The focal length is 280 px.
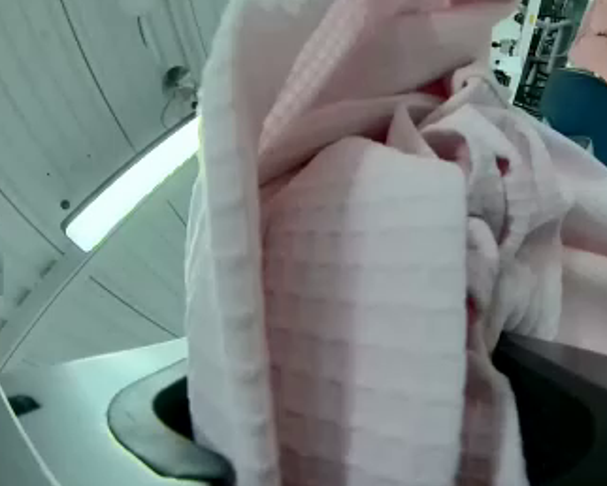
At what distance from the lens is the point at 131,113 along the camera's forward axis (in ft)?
4.84

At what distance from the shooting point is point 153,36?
134.4 cm

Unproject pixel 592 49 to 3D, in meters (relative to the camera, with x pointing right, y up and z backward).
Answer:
(0.887, 0.595, -0.467)

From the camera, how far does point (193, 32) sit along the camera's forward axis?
151.7cm

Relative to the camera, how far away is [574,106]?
0.99 metres

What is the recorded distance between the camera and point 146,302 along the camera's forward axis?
7.217 feet

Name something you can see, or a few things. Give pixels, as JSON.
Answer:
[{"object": "cloth", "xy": [344, 347]}]

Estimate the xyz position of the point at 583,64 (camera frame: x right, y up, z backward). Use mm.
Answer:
(881, 561, -517)

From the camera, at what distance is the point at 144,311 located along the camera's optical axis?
7.278 feet

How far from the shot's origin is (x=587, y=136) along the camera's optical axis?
101.3cm

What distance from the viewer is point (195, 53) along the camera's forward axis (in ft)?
5.29
